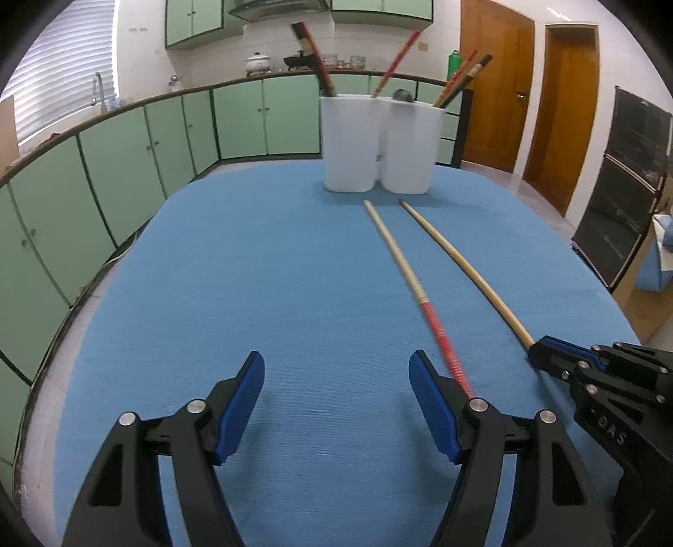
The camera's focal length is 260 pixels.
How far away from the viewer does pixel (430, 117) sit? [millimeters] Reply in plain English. Pixel (430, 117) sits 230 mm from the camera.
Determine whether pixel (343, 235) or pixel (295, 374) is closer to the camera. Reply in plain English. Between pixel (343, 235) and pixel (295, 374), the one that comes first in depth is pixel (295, 374).
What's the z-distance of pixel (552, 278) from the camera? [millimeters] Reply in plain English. In camera coordinates, pixel (552, 278) has a depth of 203 mm.
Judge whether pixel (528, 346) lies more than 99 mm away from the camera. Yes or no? yes
